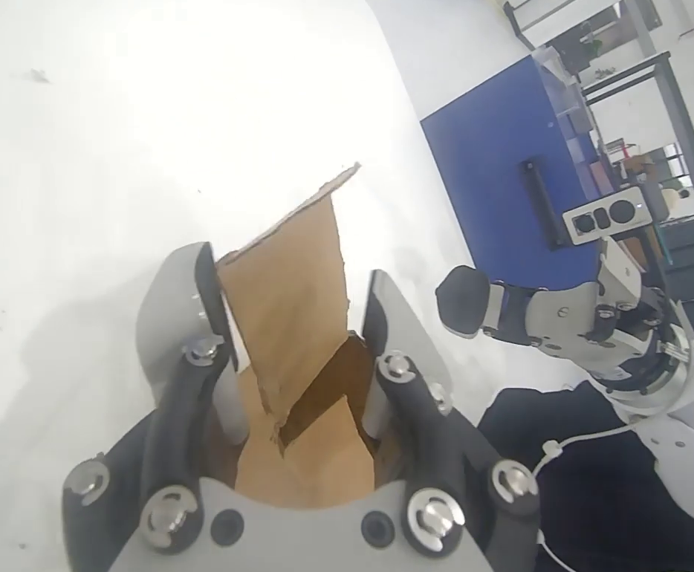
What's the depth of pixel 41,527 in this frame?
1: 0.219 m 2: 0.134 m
2

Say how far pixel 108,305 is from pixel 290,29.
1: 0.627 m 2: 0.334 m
2

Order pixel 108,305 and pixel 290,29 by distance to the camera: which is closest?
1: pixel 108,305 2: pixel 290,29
1

